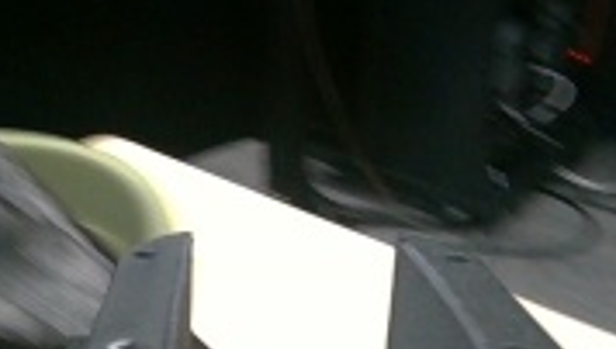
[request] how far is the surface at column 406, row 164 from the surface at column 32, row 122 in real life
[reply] About 0.88 metres.
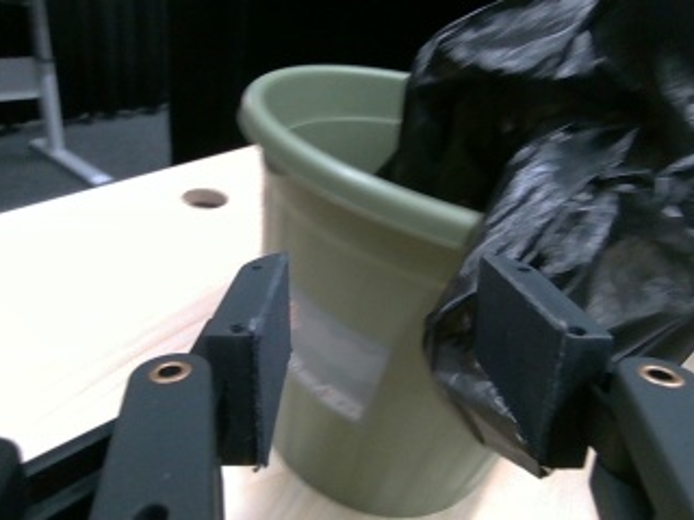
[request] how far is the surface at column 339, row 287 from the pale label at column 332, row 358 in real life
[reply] About 0.04 metres.
